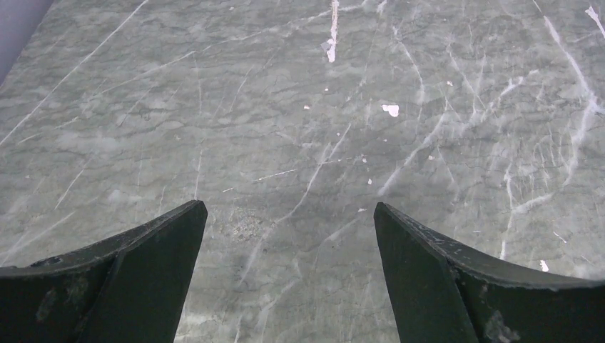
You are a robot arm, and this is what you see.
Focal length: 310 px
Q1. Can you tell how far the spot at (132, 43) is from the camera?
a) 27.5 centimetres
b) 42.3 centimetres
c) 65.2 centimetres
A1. a

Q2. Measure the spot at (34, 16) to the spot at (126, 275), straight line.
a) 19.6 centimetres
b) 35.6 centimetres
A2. b

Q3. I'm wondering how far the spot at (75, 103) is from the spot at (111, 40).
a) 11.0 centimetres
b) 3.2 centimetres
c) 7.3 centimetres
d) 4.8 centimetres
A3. c

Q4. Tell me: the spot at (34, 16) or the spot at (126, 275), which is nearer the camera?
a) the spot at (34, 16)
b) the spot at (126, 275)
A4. b

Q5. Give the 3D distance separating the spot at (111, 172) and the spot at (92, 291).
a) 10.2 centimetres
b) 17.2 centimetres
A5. b

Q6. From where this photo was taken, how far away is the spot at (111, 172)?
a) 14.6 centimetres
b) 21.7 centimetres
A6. b

